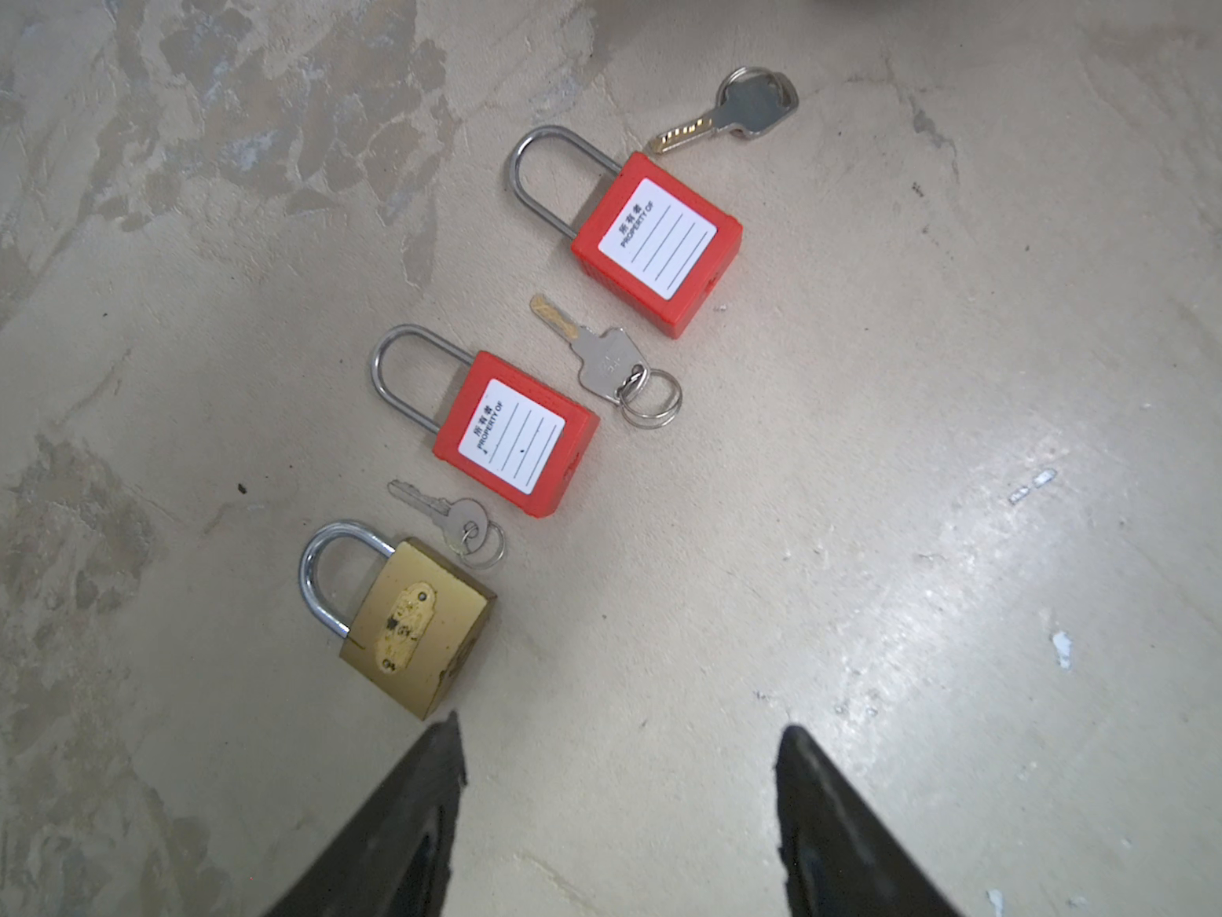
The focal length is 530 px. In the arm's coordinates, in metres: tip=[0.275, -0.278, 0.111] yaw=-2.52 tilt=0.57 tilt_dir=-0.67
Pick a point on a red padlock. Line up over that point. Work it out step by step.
Red padlock: at (656, 243)
Spot straight below the gripper: (661, 630)
Offset right in the picture ≈ 0.002 m
Offset up in the picture ≈ 0.123 m
Picture right, in the arm's axes = (cos(yaw), sin(yaw)) = (cos(-2.52), sin(-2.52)) = (-0.813, -0.582)
Picture up, in the arm's axes = (-sin(yaw), cos(yaw)) = (0.582, -0.813)
Move = offset right * picture right + offset up * picture up = 0.002 * (-0.813, -0.582) + 0.123 * (0.582, -0.813) = (0.070, -0.101) m
Goal = tip + move = (0.275, -0.278) + (0.070, -0.101) = (0.345, -0.379) m
Length of the move = sqrt(0.070^2 + (-0.101)^2) = 0.123 m
Lined up already (within 0.02 m)? 0.123 >= 0.02, so no
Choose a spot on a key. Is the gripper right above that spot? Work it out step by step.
Key: at (614, 368)
Spot straight below the gripper: (661, 630)
Offset right in the picture ≈ -0.015 m
Offset up in the picture ≈ 0.088 m
Picture right, in the arm's axes = (cos(yaw), sin(yaw)) = (cos(-2.52), sin(-2.52)) = (-0.813, -0.582)
Picture up, in the arm's axes = (-sin(yaw), cos(yaw)) = (0.582, -0.813)
Move = offset right * picture right + offset up * picture up = -0.015 * (-0.813, -0.582) + 0.088 * (0.582, -0.813) = (0.063, -0.063) m
Goal = tip + move = (0.275, -0.278) + (0.063, -0.063) = (0.338, -0.341) m
Length of the move = sqrt(0.063^2 + (-0.063)^2) = 0.089 m
Lined up (within 0.02 m)? 0.089 >= 0.02, so no
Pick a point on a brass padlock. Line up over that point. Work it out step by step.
Brass padlock: at (410, 636)
Spot straight below the gripper: (661, 630)
Offset right in the picture ≈ -0.086 m
Offset up in the picture ≈ -0.001 m
Picture right, in the arm's axes = (cos(yaw), sin(yaw)) = (cos(-2.52), sin(-2.52)) = (-0.813, -0.582)
Picture up, in the arm's axes = (-sin(yaw), cos(yaw)) = (0.582, -0.813)
Move = offset right * picture right + offset up * picture up = -0.086 * (-0.813, -0.582) + (-0.001) * (0.582, -0.813) = (0.069, 0.051) m
Goal = tip + move = (0.275, -0.278) + (0.069, 0.051) = (0.344, -0.227) m
Length of the move = sqrt(0.069^2 + 0.051^2) = 0.086 m
Lined up already (within 0.02 m)? 0.086 >= 0.02, so no
